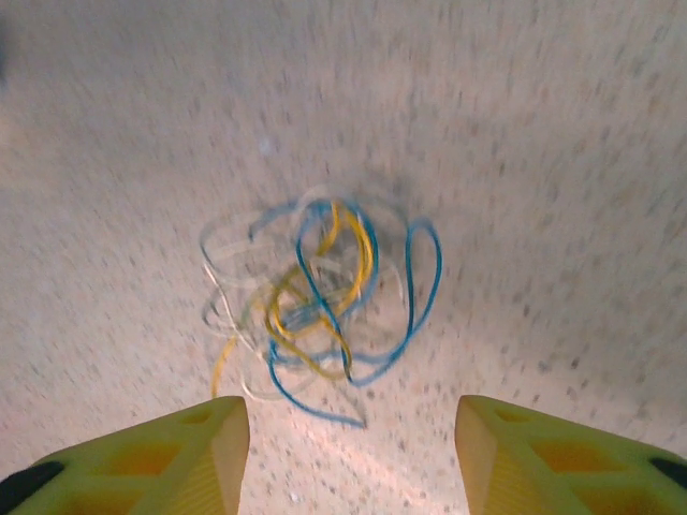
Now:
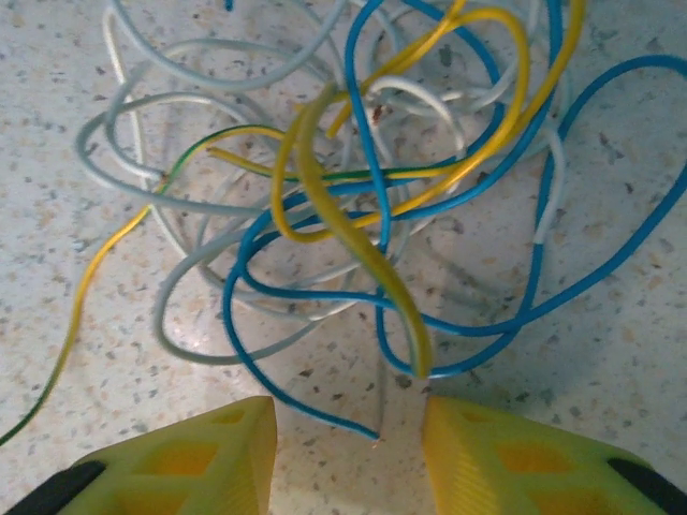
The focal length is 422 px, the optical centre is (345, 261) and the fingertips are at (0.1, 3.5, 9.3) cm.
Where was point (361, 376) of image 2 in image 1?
[350, 397]
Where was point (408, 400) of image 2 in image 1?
[375, 405]
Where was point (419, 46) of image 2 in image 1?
[325, 242]
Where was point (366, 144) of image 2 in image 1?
[313, 289]
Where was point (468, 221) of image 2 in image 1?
[380, 306]
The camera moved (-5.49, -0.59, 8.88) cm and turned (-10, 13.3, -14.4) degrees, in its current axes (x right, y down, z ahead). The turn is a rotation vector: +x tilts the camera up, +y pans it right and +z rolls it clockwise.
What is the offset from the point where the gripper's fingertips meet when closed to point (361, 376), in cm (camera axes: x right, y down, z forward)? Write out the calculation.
Match in image 1: (350, 397)
Lens distortion: small
Corrected for the turn = (350, 397) rotated by (10, -13.3, 14.4) degrees = (228, 308)
Disparity in x = 228 − 361 = -133 px
Pixels from centre = 228 − 345 = -117 px
Depth = (focal length × move right − pixels from centre × move ahead) ÷ disparity = (422 × (-5.49) − (-117) × 8.88) ÷ (-133) = (-2316.78 − (-1038.96)) ÷ (-133) = -1277.82 ÷ (-133) = 9.6 cm
Right of the camera = (x − centre x) × depth ÷ focal length = (361 − 345) × 9.6 ÷ 422 = 0.4 cm
Down from the camera = (y − centre y) × depth ÷ focal length = (376 − 261) × 9.6 ÷ 422 = 2.6 cm
From the fingertips = (right, down, depth) − fingertips = (0.4, 2.6, 9.6) − (0.1, 3.5, 9.3) = (0.3, -0.9, 0.3) cm
Between the fingers? maybe
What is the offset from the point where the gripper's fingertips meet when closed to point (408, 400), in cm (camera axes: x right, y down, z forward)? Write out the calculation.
Match in image 1: (375, 405)
Lens distortion: small
Corrected for the turn = (375, 405) rotated by (10, -13.3, 14.4) degrees = (251, 320)
Disparity in x = 251 − 408 = -157 px
Pixels from centre = 251 − 345 = -94 px
Depth = (focal length × move right − pixels from centre × move ahead) ÷ disparity = (422 × (-5.49) − (-94) × 8.88) ÷ (-157) = (-2316.78 − (-834.72)) ÷ (-157) = -1482.06 ÷ (-157) = 9.4 cm
Right of the camera = (x − centre x) × depth ÷ focal length = (408 − 345) × 9.4 ÷ 422 = 1.4 cm
Down from the camera = (y − centre y) × depth ÷ focal length = (400 − 261) × 9.4 ÷ 422 = 3.1 cm
From the fingertips = (right, down, depth) − fingertips = (1.4, 3.1, 9.4) − (0.1, 3.5, 9.3) = (1.3, -0.4, 0.1) cm
Between the fingers? yes
